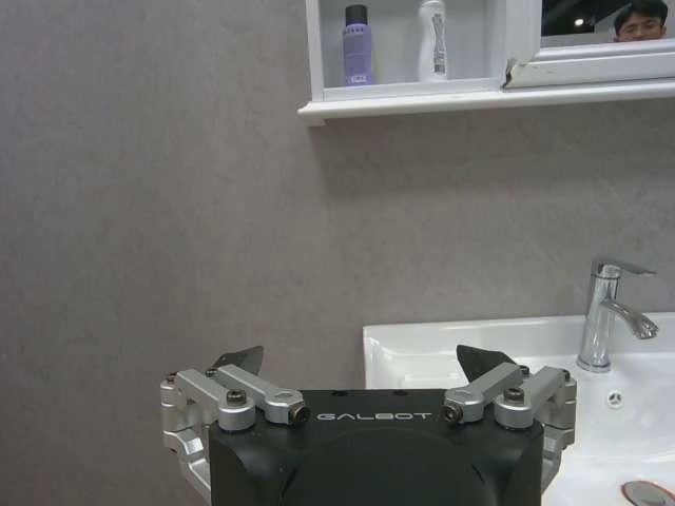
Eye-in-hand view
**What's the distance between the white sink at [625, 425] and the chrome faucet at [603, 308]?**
0.188 metres.

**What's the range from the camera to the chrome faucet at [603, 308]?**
0.672 metres.

